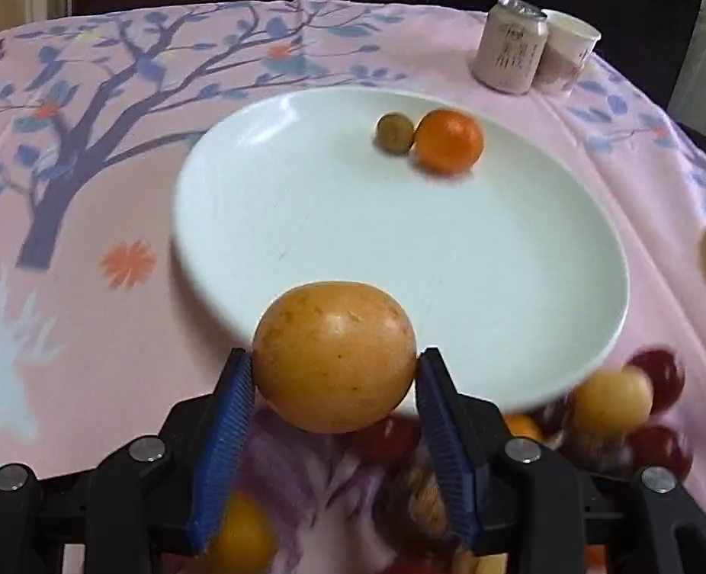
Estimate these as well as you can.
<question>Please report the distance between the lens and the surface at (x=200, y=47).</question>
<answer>0.402 metres</answer>
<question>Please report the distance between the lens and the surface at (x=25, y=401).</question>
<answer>0.176 metres</answer>
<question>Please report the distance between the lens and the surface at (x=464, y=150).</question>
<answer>0.294 metres</answer>
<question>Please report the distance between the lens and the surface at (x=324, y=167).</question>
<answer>0.298 metres</answer>
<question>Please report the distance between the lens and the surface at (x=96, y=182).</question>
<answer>0.269 metres</answer>
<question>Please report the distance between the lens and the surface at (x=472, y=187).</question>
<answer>0.311 metres</answer>
